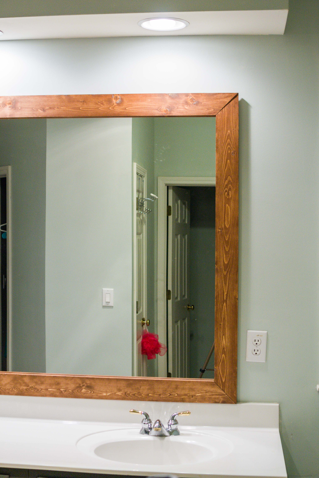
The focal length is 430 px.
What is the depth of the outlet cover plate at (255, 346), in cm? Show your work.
Edge pixels: (257, 330), (255, 361)
Physical span ≈ 11.4 cm
Apparent span = sqrt((257 - 255)^2 + (361 - 330)^2) = 31 px
Depth = focal length * physical span / apparent span = 430 * 11.4 / 31 = 158.1 cm
